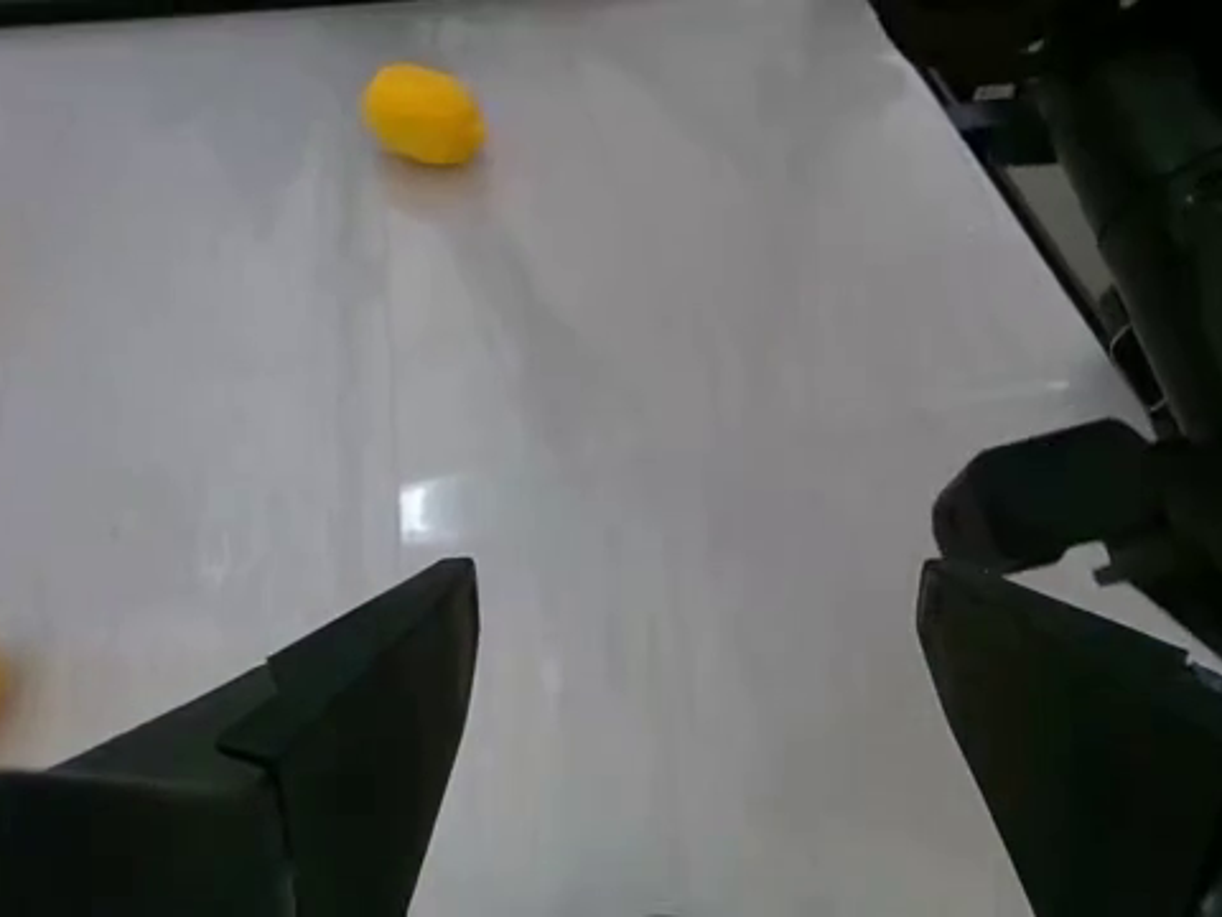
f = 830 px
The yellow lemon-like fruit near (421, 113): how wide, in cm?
5.0 centimetres

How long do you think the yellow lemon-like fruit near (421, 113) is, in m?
0.070 metres

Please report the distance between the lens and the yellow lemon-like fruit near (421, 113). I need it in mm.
452 millimetres

